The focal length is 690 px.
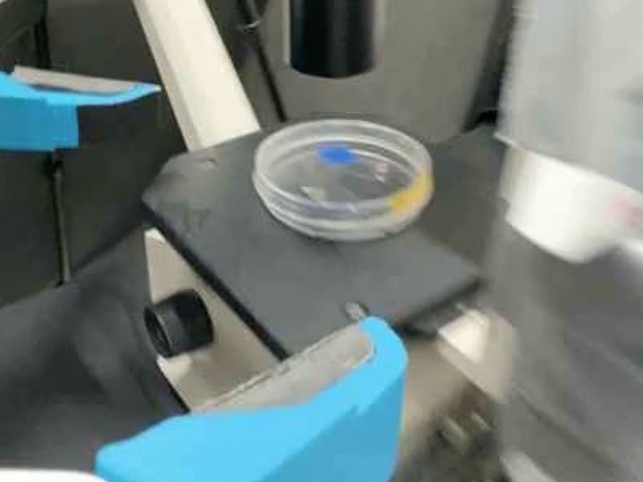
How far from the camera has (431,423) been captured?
14.35 inches

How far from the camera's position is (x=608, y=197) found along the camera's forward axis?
0.192 meters

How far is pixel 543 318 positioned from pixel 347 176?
17.2 cm

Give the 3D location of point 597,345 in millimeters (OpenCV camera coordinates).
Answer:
(88, 34, 228)

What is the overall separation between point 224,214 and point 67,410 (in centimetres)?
19.1

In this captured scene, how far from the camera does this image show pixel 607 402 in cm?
23.3

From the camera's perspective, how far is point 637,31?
0.558ft

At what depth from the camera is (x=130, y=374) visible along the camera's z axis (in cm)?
48.0

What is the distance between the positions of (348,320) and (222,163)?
0.477 ft

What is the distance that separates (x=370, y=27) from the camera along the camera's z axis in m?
0.306

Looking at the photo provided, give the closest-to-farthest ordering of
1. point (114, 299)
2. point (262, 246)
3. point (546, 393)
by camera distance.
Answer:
point (546, 393) → point (262, 246) → point (114, 299)

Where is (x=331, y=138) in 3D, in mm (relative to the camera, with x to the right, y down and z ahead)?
(6, -61, 414)

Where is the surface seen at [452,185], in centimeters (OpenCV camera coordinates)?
(7.4, -3.1, 40.1)

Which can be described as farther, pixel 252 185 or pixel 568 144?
pixel 252 185

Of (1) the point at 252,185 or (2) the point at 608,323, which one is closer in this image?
(2) the point at 608,323

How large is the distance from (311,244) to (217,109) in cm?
13.6

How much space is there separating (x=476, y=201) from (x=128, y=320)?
0.274 meters

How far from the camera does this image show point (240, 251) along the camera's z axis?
1.164 ft

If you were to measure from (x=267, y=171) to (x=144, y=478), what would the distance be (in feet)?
1.059

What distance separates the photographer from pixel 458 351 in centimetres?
31.9

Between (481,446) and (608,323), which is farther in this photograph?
(481,446)

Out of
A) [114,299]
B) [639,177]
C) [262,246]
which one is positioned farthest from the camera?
[114,299]

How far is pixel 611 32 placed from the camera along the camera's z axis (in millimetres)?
174
